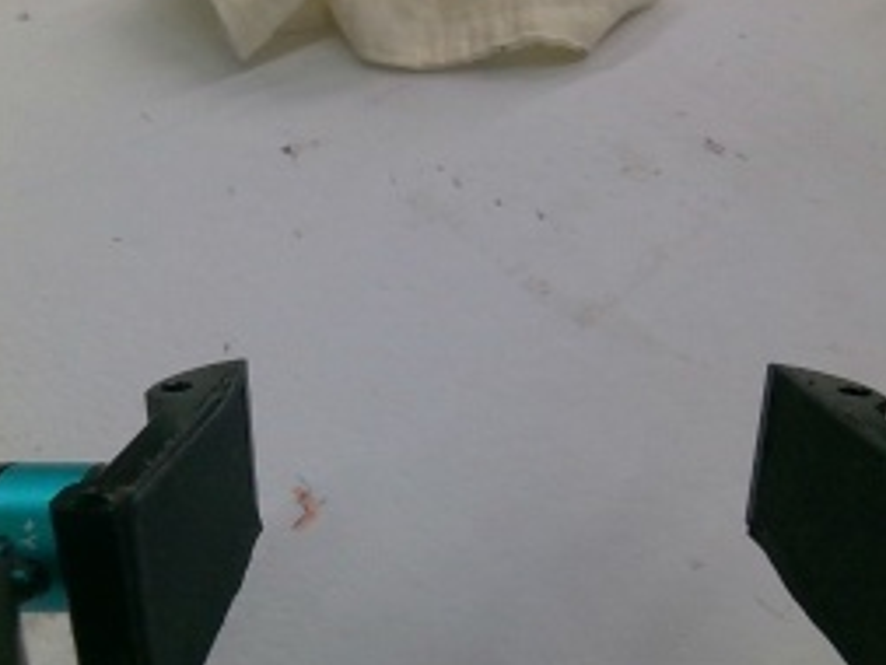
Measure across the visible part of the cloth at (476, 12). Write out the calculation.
True span ≈ 16.1 cm
Edge pixels: (218, 12), (632, 12)
Apparent span = 632 - 218 = 414 px
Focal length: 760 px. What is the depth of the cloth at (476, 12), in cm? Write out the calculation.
Depth = focal length · true span / apparent span = 760 · 16.1 / 414 = 29.6 cm
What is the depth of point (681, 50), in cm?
30.4
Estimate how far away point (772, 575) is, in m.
0.17
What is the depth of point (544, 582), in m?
0.16
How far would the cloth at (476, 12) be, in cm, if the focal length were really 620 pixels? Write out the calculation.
Depth = focal length · true span / apparent span = 620 · 16.1 / 414 = 24.1 cm
